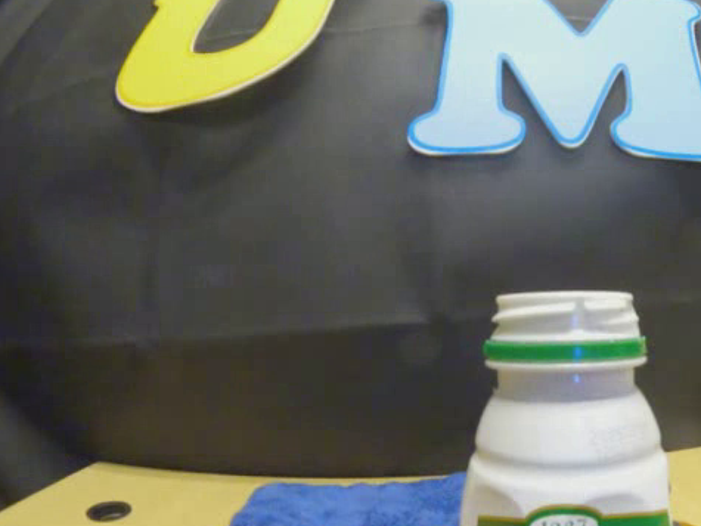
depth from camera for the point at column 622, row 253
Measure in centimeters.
41.7 centimeters.
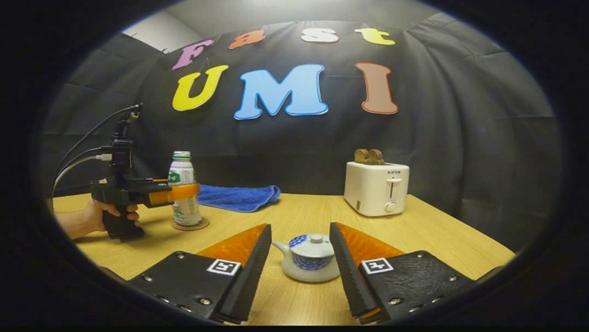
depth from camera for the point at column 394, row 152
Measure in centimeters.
58.2 centimeters.
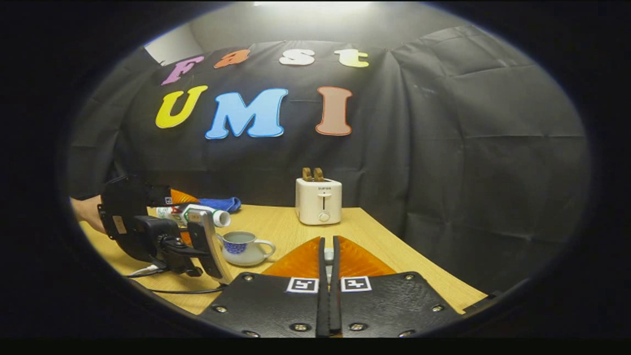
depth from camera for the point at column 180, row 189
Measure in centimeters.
66.0 centimeters.
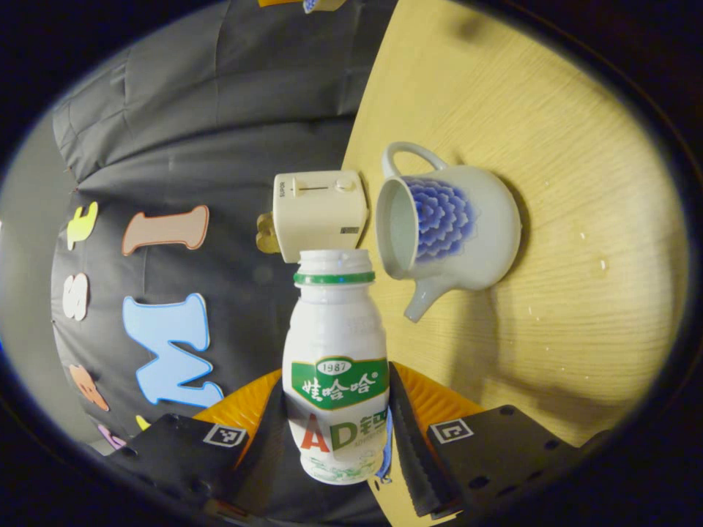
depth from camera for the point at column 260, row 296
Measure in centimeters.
51.4 centimeters.
